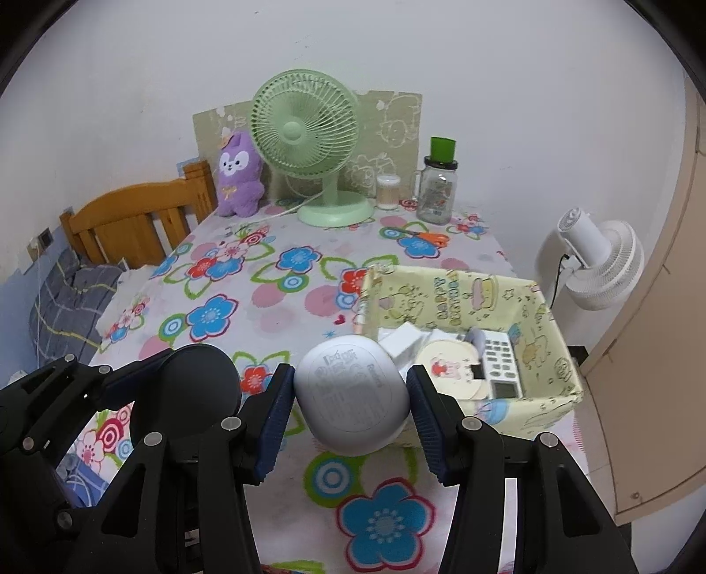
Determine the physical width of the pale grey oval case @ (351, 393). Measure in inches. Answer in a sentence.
The estimated width of the pale grey oval case @ (351, 393) is 1.7 inches.
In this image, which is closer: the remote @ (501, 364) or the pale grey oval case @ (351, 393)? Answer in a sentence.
Looking at the remote @ (501, 364) and the pale grey oval case @ (351, 393), what sits nearer the lens is the pale grey oval case.
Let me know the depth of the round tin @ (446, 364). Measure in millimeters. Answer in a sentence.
The distance from the camera to the round tin @ (446, 364) is 246 millimeters.
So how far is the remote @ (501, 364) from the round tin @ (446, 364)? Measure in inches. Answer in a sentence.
The remote @ (501, 364) and the round tin @ (446, 364) are 2.9 inches apart.
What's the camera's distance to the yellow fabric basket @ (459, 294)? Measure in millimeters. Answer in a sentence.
Looking through the camera, the yellow fabric basket @ (459, 294) is about 275 millimeters away.
